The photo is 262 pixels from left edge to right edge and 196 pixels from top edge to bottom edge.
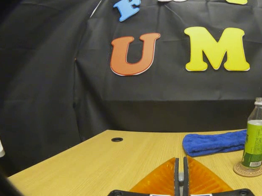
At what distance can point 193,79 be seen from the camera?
1.947ft

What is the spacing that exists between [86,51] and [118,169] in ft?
2.70

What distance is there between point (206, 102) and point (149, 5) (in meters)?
0.85

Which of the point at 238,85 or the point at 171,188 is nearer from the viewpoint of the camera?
the point at 171,188

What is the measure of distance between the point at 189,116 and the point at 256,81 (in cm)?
40.4

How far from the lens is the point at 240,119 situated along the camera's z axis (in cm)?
48.0

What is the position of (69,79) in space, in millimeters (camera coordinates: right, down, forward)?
(-426, -137, 833)

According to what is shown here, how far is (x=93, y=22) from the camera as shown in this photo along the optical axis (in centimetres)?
87.6

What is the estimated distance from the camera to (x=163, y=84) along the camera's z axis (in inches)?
25.84

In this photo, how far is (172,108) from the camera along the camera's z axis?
626mm

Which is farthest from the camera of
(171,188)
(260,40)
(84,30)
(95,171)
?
(84,30)

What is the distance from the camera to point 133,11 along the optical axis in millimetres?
794

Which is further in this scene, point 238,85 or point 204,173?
point 238,85

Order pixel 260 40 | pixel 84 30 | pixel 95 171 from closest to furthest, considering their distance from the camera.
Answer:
pixel 95 171, pixel 260 40, pixel 84 30

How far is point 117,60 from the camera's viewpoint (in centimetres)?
78.6

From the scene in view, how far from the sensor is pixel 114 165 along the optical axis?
35.3 centimetres

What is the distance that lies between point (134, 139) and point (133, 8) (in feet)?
3.20

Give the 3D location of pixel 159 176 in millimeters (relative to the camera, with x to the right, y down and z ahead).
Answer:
(19, 80, 100)

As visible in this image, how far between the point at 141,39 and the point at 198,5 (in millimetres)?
453

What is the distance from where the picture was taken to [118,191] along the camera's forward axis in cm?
7.4

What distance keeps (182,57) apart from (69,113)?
30.57 inches

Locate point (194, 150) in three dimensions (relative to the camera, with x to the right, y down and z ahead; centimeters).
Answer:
(18.4, 18.7, 35.0)
